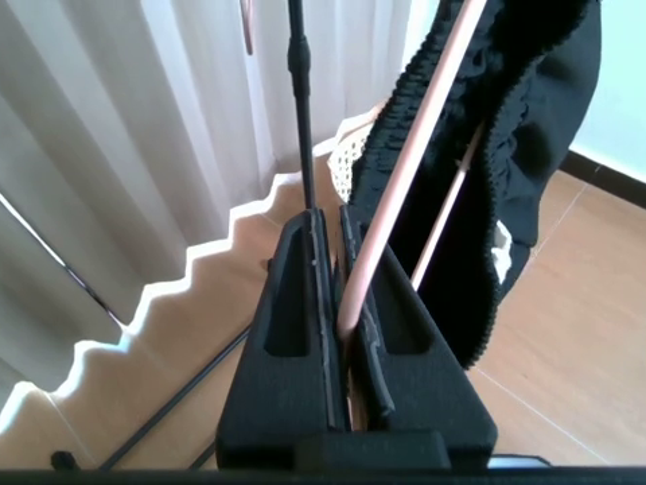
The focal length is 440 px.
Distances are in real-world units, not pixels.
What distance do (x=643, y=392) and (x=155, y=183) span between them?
1.41 meters

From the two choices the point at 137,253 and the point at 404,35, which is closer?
the point at 137,253

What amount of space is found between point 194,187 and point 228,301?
367mm

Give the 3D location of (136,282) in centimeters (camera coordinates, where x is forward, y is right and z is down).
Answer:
(130.2, -56.8, 12.1)

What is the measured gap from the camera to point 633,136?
1.43 meters

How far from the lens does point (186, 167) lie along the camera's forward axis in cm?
118.7

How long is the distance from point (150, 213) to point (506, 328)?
105.9 cm

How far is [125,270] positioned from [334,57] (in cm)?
93.8

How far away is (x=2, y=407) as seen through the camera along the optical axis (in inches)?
43.62

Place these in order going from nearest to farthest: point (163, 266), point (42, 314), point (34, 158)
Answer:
1. point (34, 158)
2. point (42, 314)
3. point (163, 266)

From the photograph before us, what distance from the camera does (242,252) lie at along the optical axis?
1.48 metres

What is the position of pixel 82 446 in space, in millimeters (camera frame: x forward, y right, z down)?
(1116, -636, 540)

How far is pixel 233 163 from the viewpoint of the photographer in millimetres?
1363

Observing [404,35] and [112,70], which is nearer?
[112,70]

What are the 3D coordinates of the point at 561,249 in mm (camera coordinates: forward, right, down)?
(1459, 765, 24)

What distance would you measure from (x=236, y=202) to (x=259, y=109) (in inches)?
13.70

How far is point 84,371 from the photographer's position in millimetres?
1240

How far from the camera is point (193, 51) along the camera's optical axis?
1020mm

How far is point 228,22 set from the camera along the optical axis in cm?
103.0

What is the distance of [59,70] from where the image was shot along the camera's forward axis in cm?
78.1

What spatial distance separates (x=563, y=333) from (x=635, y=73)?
2.551 feet

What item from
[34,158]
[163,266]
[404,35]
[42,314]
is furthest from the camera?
[404,35]

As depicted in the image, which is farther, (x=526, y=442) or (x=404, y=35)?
(x=404, y=35)
